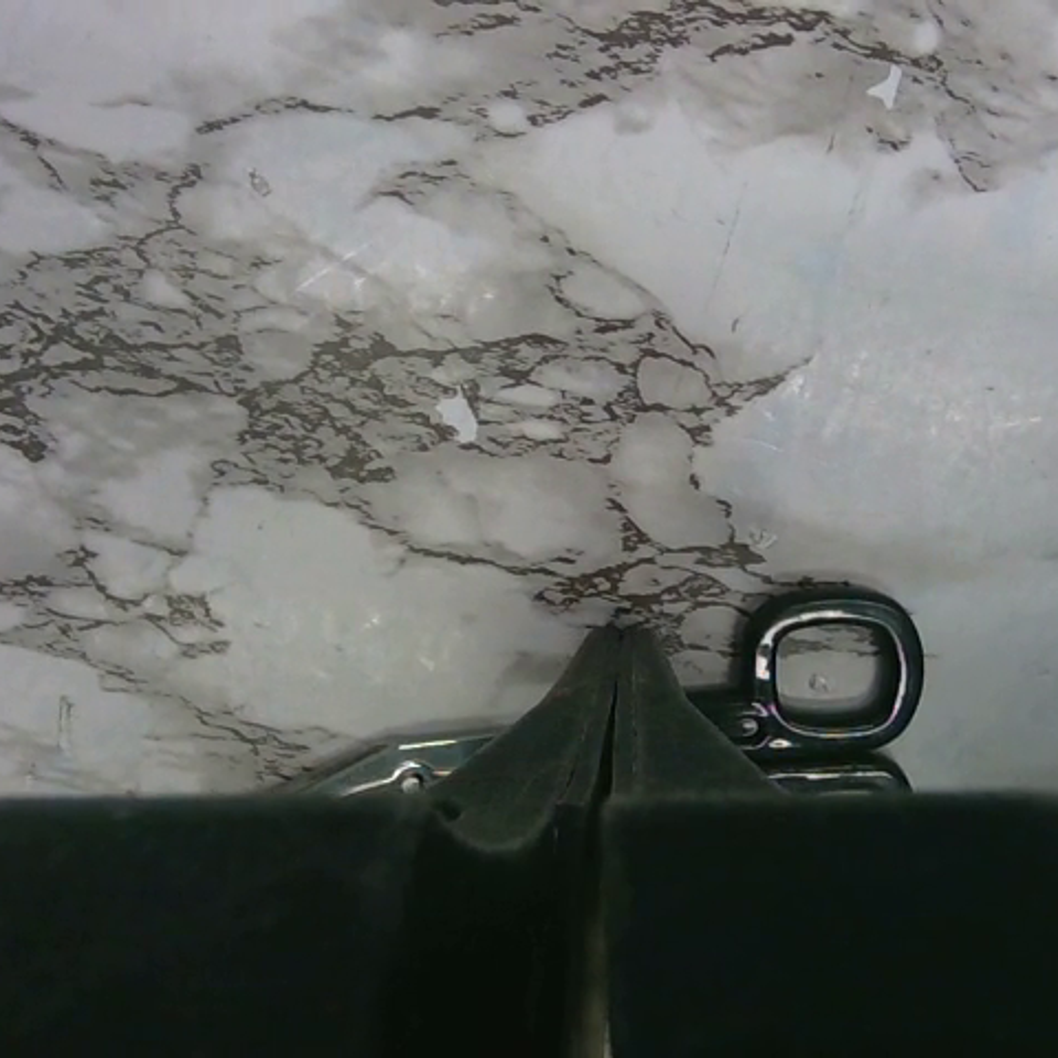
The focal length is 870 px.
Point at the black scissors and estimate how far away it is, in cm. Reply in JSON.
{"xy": [803, 750], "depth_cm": 15.7}
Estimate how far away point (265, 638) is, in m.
0.15
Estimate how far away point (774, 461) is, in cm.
14.8
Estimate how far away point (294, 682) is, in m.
0.15
